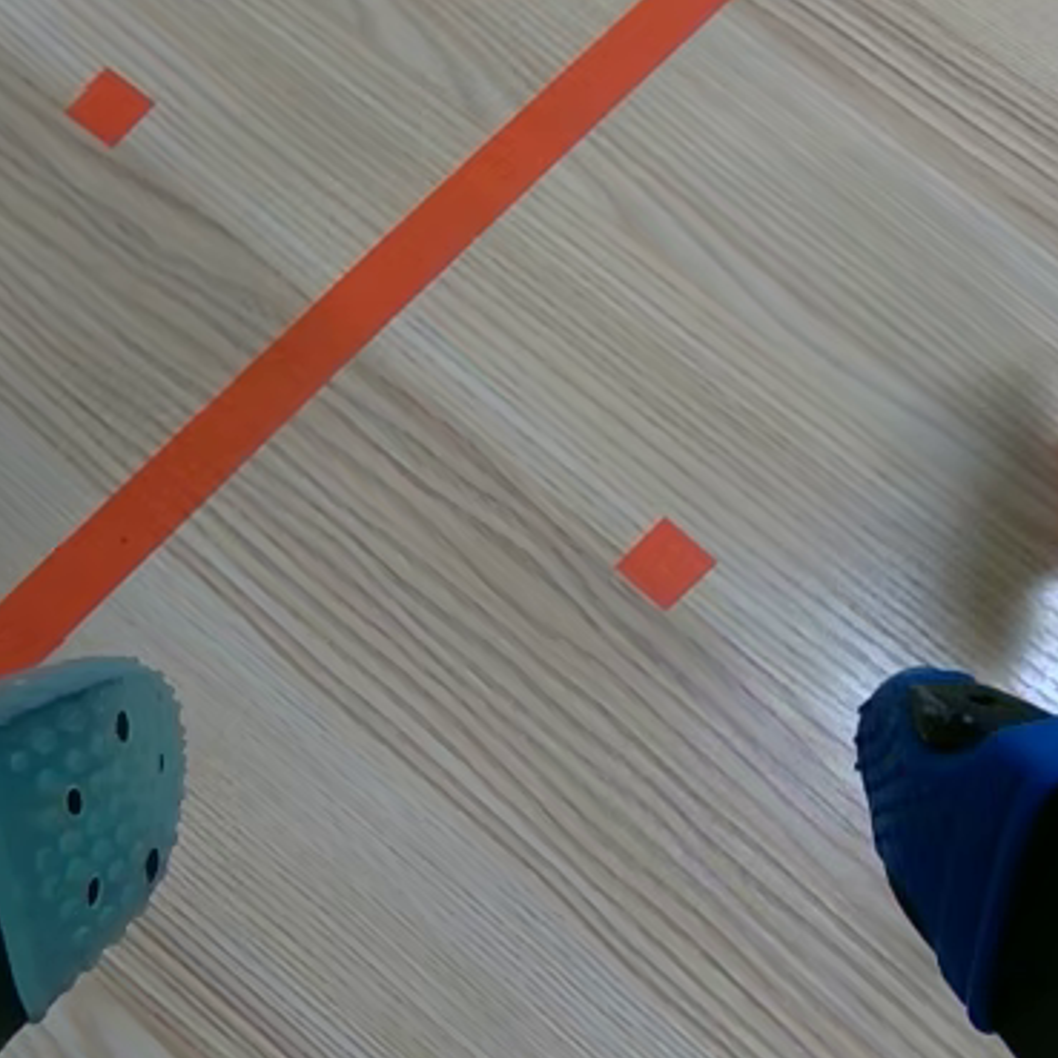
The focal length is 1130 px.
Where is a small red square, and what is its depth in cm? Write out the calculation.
Location: (669, 563)
Opposite edges: (639, 590), (690, 539)
Apparent span = √((690 - 639)² + (590 - 539)²) = 72 px
Actual span ≈ 2.0 cm
Depth = focal length × actual span / apparent span = 1130 × 2.0 / 72 = 31.4 cm
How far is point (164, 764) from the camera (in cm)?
12.1
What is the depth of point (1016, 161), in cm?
35.1
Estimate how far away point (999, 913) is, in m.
0.10
